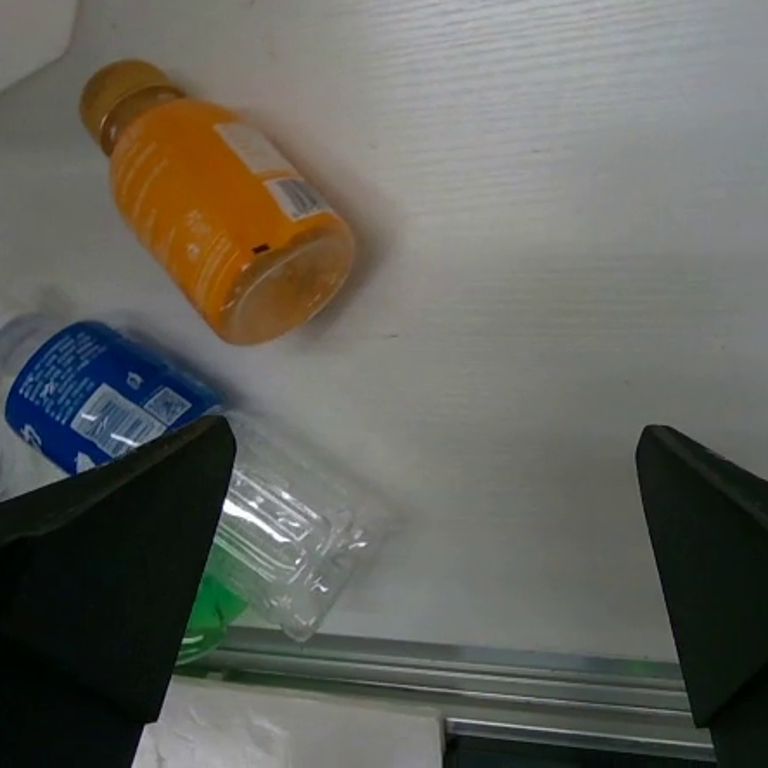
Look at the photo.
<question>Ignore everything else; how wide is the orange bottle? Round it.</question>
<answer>approximately 6 centimetres</answer>
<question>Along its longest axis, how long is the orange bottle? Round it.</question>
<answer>approximately 12 centimetres</answer>
